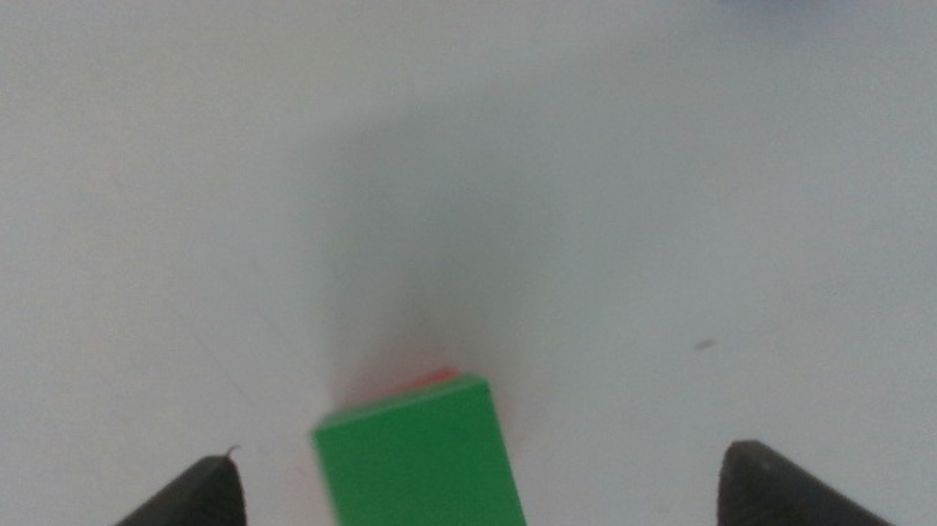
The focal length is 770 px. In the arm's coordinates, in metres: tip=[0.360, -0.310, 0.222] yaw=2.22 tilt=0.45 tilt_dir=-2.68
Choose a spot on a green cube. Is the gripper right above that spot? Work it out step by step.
Green cube: at (422, 489)
Where the gripper would land: (449, 440)
Offset right in the picture ≈ -0.008 m
Offset up in the picture ≈ -0.012 m
Picture right, in the arm's axes = (cos(yaw), sin(yaw)) = (cos(2.22), sin(2.22)) = (-0.605, 0.797)
Picture up, in the arm's axes = (-sin(yaw), cos(yaw)) = (-0.797, -0.605)
Move = offset right * picture right + offset up * picture up = -0.008 * (-0.605, 0.797) + (-0.012) * (-0.797, -0.605) = (0.014, 0.001) m
Goal = tip + move = (0.360, -0.310) + (0.014, 0.001) = (0.374, -0.309) m
Distance to move = sqrt(0.014^2 + 0.001^2) = 0.014 m
Lined up (within 0.02 m)? 0.014 < 0.02, so yes
